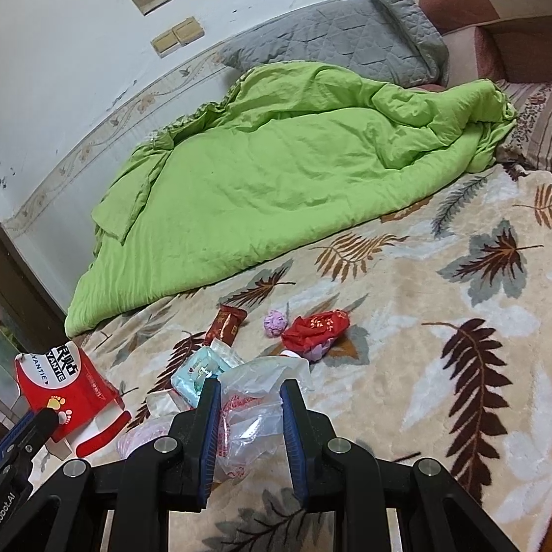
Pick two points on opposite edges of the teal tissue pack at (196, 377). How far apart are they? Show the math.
Actual size ≈ 7.3 cm
Edge pixels: (178, 394), (230, 347)
Size in the image = √((230 - 178)² + (394 - 347)²) = 70 px
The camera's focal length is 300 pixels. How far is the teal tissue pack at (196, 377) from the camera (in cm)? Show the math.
Distance from the camera = focal length × actual size / size in the image = 300 × 7.3 / 70 = 31.3 cm
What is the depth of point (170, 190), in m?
0.653
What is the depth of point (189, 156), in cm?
67.2
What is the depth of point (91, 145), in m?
0.846
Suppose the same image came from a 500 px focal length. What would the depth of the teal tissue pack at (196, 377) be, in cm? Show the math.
Distance from the camera = focal length × actual size / size in the image = 500 × 7.3 / 70 = 52.1 cm
